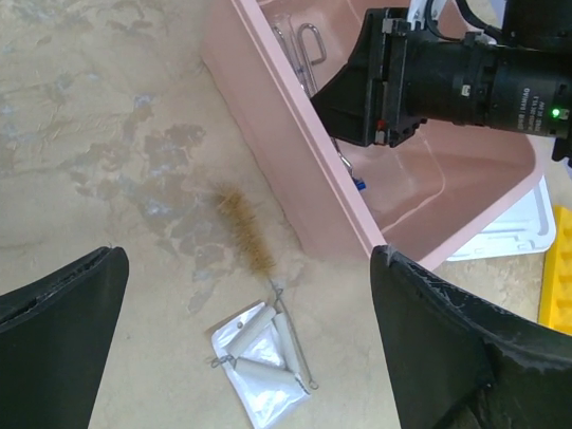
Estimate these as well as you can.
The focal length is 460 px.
**Viewed upside down, would the brown bristle brush at [234, 206] look higher in the photo than the small white packet at [271, 397]?
Options: yes | no**
no

**Reading the picture upward from its lower edge, which comes last, the brown bristle brush at [234, 206] or the small white packet at [271, 397]?
Options: the brown bristle brush | the small white packet**
the brown bristle brush

